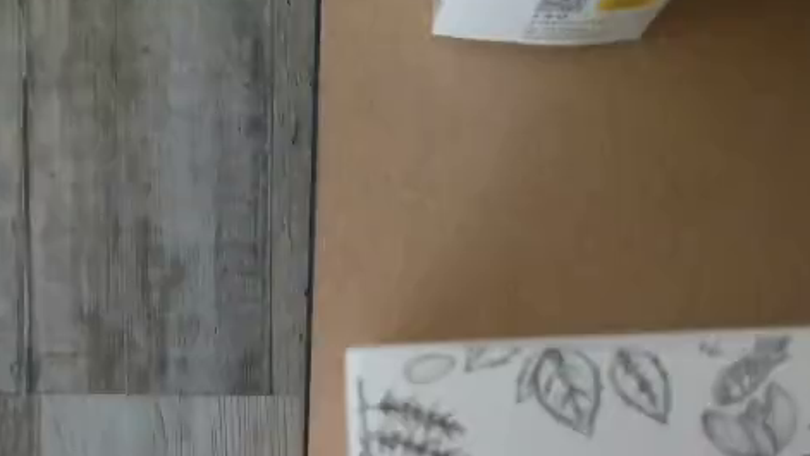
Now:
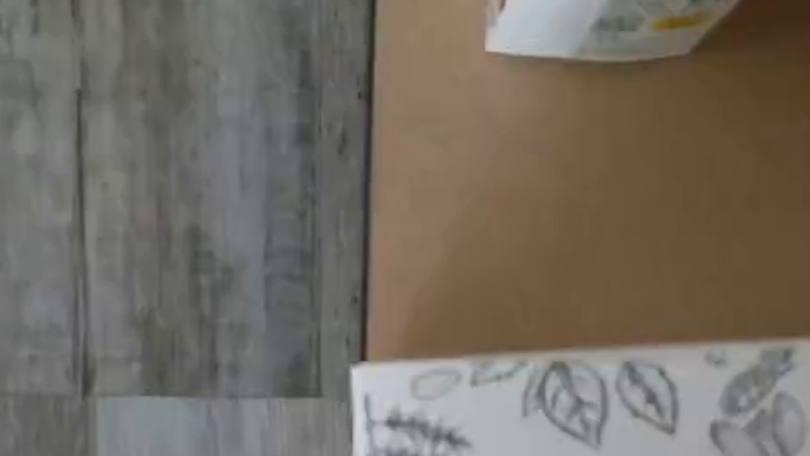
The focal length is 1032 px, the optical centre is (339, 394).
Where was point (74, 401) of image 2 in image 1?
[19, 398]
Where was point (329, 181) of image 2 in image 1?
[282, 173]
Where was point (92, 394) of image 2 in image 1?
[36, 391]
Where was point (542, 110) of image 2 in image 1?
[491, 96]
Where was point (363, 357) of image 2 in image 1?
[313, 352]
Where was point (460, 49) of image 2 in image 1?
[406, 32]
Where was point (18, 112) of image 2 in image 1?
out of view
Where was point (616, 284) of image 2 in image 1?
[567, 274]
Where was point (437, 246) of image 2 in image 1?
[384, 235]
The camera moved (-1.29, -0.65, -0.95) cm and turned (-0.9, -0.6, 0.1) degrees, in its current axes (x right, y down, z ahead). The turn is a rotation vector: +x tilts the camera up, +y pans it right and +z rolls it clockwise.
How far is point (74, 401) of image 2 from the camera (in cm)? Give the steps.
Match in image 1: (19, 398)
Lens distortion: small
With the camera's turn undone = (19, 398) rotated by (0.9, 0.6, -0.1) degrees = (31, 382)
Shift in x = 31 - 74 = -43 px
Pixels from centre = 31 - 339 = -308 px
Depth = (focal length * move right - pixels from centre * move ahead) / shift = (1032 * (-1.29) - (-308) * (-0.95)) / (-43) = (-1331.28 - 292.6) / (-43) = -1623.88 / (-43) = 37.8 cm
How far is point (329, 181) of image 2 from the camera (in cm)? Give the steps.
Match in image 1: (282, 173)
Lens distortion: small
With the camera's turn undone = (282, 173) rotated by (0.9, 0.6, -0.1) degrees = (292, 156)
Shift in x = 292 - 329 = -37 px
Pixels from centre = 292 - 339 = -47 px
Depth = (focal length * move right - pixels from centre * move ahead) / shift = (1032 * (-1.29) - (-47) * (-0.95)) / (-37) = (-1331.28 - 44.65) / (-37) = -1375.93 / (-37) = 37.2 cm
